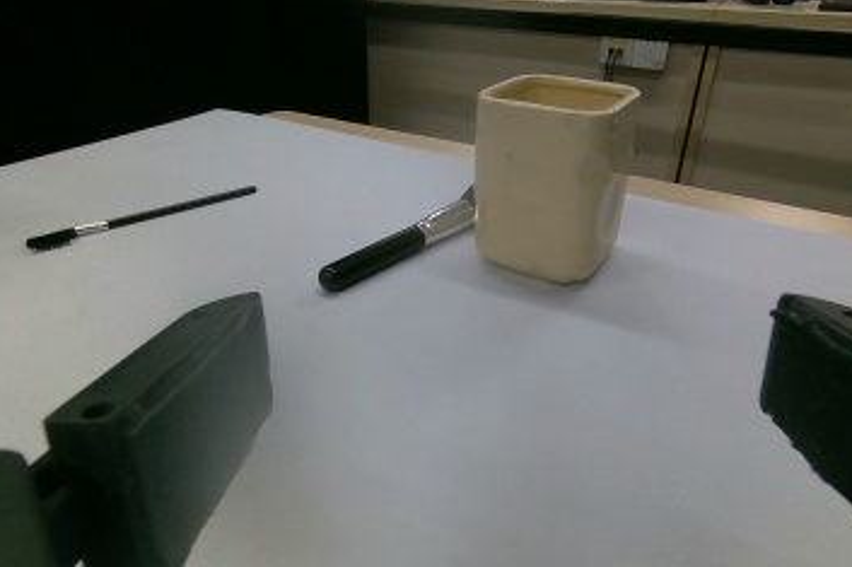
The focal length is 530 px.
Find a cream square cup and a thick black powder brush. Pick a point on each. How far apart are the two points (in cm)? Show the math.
Cream square cup: pixel (553, 179), depth ≈ 29.0 cm
Thick black powder brush: pixel (397, 244), depth ≈ 34.7 cm
Gap in the image plane ≈ 10.0 cm
Depth gap = 34.7 - 29.0 = 5.7 cm
Distance = sqrt(gap in the image plane^2 + depth gap^2) = sqrt(10.0^2 + 5.7^2) = 11.5 cm
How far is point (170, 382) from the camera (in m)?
0.063
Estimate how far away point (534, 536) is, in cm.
18.8
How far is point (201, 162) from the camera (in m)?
0.513
